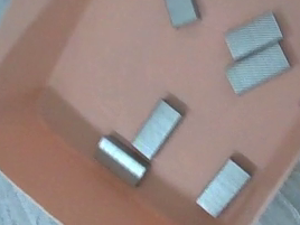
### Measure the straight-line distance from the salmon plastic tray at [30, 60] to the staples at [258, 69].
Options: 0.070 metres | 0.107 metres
0.107 metres

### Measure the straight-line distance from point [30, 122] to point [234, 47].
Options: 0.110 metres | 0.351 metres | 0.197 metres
0.110 metres

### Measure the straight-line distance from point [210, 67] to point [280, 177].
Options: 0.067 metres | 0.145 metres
0.067 metres

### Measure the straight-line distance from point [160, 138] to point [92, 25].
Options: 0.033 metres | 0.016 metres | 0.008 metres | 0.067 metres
0.067 metres

